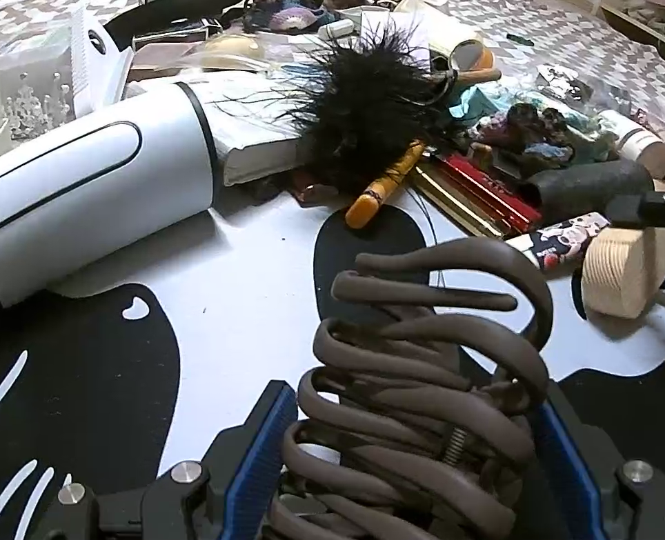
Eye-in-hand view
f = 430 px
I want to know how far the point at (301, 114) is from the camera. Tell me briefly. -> From the lens, the point at (301, 114) is about 22.2 cm away.
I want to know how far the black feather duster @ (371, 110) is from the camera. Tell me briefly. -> From the lens, the black feather duster @ (371, 110) is about 22.2 cm away.
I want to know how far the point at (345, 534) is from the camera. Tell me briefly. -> From the lens, the point at (345, 534) is about 9.4 cm away.
